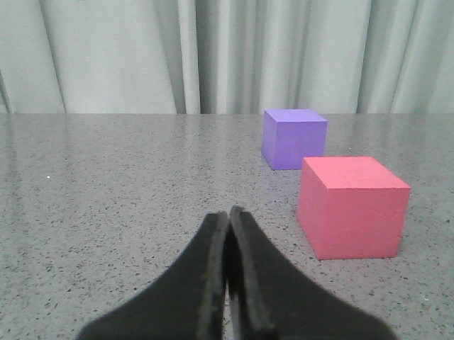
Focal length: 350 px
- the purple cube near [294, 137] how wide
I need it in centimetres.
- Around 7.9 centimetres.
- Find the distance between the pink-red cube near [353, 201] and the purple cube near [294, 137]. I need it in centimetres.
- Around 16.6 centimetres.
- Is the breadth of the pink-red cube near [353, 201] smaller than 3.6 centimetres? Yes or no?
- No.
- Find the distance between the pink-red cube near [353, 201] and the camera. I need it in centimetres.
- Around 24.3 centimetres.
